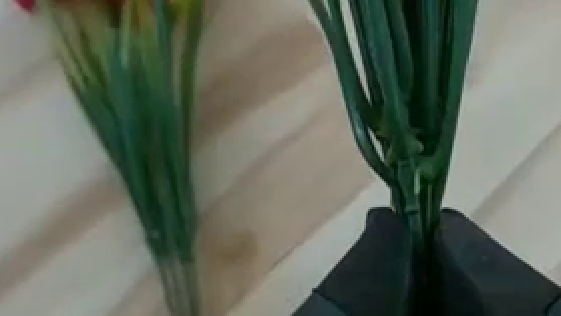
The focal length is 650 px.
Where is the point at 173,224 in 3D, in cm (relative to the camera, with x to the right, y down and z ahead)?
(-4.5, 2.9, 29.5)

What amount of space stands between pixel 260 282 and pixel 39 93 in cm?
13.1

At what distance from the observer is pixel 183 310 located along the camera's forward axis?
0.966 ft

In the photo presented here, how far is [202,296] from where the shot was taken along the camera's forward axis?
296 mm

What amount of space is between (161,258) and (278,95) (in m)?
0.090

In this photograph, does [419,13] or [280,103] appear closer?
[419,13]

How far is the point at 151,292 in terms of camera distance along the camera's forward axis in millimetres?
295

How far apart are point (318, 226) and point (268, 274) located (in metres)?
0.031

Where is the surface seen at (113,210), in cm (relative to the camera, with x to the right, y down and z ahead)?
(-7.2, 2.3, 30.0)

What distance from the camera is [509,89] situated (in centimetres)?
31.7

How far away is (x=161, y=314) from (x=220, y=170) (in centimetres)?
6.7

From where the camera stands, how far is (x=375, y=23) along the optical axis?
0.348 feet

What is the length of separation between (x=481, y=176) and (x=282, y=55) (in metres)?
0.113

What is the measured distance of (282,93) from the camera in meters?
0.311

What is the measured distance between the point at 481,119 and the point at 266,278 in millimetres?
129

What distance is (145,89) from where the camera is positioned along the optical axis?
0.958ft

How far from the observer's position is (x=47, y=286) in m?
0.294

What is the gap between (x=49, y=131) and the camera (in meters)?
0.304

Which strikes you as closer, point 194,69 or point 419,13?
point 419,13

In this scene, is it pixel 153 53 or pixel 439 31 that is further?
pixel 153 53

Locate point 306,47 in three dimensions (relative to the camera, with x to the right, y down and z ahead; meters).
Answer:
(0.013, -0.054, 0.315)
